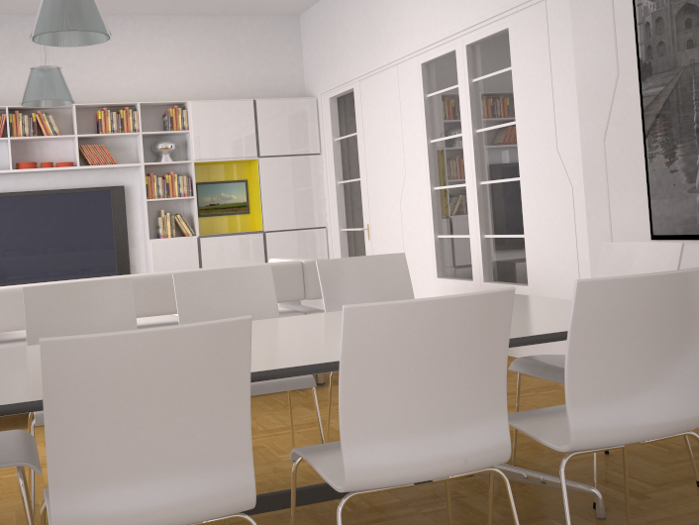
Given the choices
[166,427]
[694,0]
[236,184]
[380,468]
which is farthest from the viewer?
[236,184]

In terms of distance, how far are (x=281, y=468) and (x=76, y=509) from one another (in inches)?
86.2

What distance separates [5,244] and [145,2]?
9.51 feet

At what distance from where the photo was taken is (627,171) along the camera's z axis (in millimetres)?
5018

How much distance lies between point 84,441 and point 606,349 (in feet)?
4.55

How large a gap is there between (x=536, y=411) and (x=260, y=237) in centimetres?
701

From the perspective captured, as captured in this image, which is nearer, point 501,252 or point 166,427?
point 166,427

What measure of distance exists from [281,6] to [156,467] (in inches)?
328

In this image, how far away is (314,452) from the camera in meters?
2.52

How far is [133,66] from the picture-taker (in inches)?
372

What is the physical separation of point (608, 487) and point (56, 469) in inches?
92.8

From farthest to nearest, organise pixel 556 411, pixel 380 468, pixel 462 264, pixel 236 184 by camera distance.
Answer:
pixel 236 184
pixel 462 264
pixel 556 411
pixel 380 468

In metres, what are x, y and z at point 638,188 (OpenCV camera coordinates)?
(1.59, -0.41, 4.95)

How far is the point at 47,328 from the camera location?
3741 millimetres

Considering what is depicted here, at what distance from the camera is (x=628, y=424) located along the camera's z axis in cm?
249

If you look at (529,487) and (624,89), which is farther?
(624,89)

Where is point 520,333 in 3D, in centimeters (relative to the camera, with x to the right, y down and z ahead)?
(54, 22, 287)

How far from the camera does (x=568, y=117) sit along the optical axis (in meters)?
5.71

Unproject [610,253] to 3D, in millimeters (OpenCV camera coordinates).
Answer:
(1127, -44, 3899)

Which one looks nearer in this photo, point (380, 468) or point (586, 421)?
point (380, 468)

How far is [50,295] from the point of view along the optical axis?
3.79 metres

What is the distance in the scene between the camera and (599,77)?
5.15m

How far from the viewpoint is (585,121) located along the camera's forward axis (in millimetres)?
5303
